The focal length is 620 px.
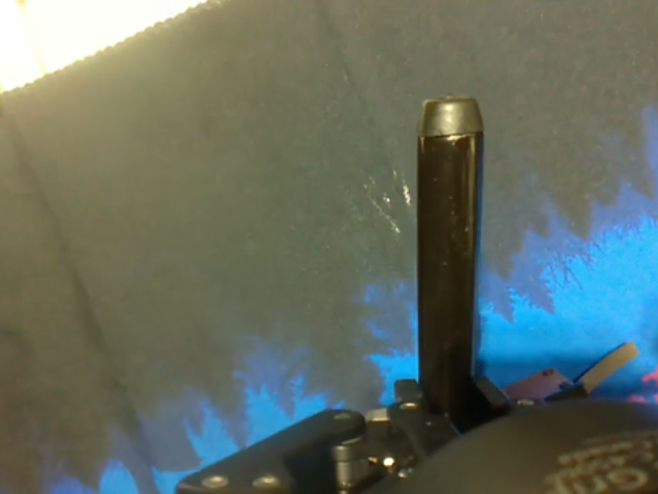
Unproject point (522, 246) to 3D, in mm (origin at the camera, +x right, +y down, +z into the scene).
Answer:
(123, 0, 391)

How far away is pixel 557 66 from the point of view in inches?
15.51

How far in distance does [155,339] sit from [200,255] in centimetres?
6.4

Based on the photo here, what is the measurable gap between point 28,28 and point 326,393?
331mm

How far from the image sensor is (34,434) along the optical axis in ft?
1.417

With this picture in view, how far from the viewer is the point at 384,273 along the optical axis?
40.3cm

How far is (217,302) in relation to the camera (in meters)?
0.417

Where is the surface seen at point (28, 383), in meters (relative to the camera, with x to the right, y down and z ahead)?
(-0.208, 0.094, 0.434)

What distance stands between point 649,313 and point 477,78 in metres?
0.181

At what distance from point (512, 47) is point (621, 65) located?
6.8 cm

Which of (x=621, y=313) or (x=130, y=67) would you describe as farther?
(x=130, y=67)

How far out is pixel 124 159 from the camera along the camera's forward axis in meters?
0.431

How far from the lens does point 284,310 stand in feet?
1.347

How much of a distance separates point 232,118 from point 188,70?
0.151 ft

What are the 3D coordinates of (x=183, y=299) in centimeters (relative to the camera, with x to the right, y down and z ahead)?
(-9.8, 3.6, 42.0)

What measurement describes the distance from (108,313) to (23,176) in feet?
0.376

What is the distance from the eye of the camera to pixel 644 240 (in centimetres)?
38.2

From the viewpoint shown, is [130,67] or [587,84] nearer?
[587,84]

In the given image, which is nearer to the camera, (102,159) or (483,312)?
(483,312)

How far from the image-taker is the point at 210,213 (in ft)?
1.378

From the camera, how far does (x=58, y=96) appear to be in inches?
17.32
